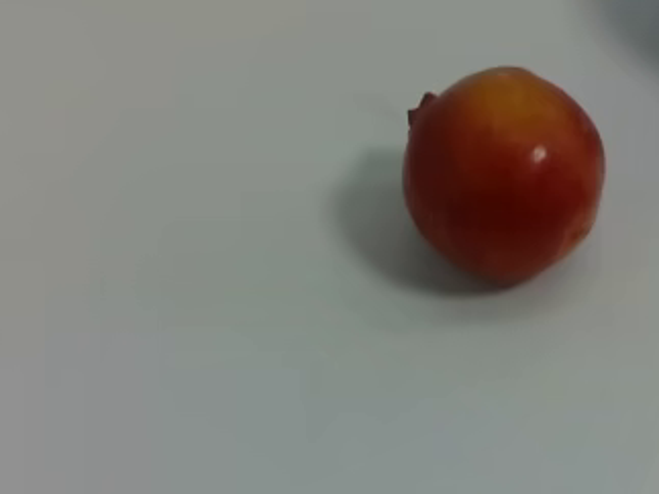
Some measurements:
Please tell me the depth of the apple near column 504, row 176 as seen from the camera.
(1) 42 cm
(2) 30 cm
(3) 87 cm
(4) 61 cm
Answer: (1)
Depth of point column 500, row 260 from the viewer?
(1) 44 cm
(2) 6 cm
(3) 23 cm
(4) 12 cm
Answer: (1)
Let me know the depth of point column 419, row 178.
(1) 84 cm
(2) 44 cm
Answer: (2)
